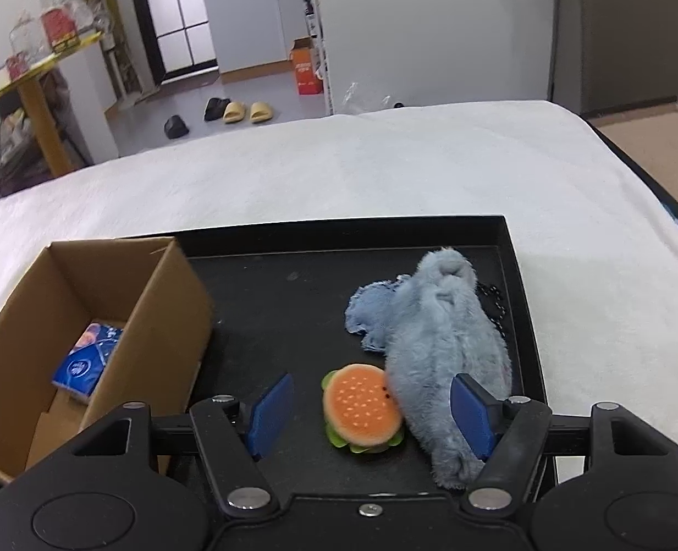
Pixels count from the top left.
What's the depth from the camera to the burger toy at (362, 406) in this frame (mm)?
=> ~240 mm
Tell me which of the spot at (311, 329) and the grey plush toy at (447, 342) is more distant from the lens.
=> the spot at (311, 329)
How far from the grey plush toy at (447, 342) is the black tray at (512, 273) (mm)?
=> ~136 mm
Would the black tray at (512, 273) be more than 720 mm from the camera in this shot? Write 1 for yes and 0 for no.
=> 0
